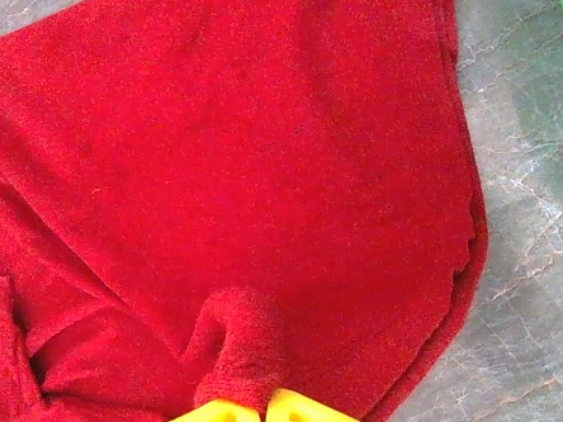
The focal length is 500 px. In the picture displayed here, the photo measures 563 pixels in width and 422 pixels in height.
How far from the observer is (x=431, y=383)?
10.40 inches

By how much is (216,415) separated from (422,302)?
197 millimetres

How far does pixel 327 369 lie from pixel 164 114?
187 millimetres

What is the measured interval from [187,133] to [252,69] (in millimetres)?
58

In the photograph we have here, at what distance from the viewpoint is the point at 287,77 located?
0.954ft

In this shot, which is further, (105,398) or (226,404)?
(105,398)

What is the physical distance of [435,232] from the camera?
0.258m

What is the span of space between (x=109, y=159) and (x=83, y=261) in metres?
0.073

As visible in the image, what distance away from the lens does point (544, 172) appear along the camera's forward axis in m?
0.248

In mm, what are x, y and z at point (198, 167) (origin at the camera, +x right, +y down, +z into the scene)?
(-52, -27, 310)

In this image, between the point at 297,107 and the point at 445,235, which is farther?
the point at 297,107

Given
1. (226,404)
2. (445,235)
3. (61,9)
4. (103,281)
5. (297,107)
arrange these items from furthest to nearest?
(61,9)
(103,281)
(297,107)
(445,235)
(226,404)

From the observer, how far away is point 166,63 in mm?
322

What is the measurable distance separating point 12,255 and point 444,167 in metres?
0.304

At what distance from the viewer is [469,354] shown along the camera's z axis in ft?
0.846

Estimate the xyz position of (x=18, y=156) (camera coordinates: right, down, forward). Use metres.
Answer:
(-0.187, -0.039, 0.346)

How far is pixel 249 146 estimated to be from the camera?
0.980 ft

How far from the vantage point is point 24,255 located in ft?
1.151

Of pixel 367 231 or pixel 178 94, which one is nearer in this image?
pixel 367 231

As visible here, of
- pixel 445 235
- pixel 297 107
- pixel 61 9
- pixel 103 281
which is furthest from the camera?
pixel 61 9

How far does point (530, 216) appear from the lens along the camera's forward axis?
25.0 centimetres

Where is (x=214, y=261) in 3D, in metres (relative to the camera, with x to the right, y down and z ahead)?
(-0.041, 0.031, 0.301)

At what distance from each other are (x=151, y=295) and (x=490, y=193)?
206mm
